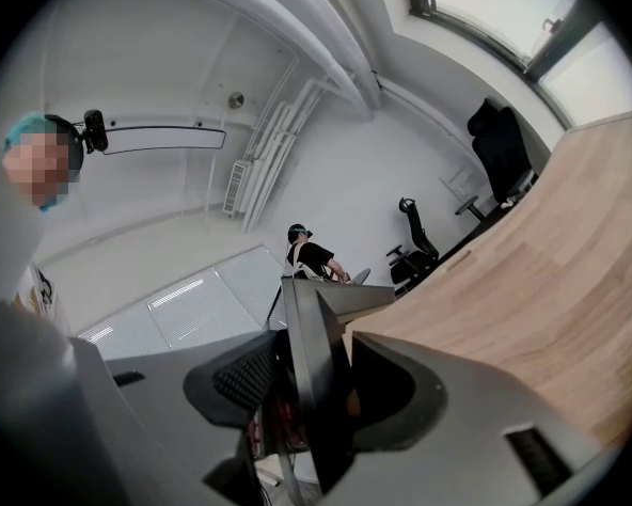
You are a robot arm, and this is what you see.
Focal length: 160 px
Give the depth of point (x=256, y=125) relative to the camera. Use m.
1.866 m

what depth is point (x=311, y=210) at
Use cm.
252.2 cm

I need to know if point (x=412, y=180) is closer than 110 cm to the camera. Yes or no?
no

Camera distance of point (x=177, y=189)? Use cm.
188.8 cm

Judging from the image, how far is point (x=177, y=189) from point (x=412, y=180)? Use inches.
128.1 in

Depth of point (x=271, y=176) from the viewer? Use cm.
231.5 cm

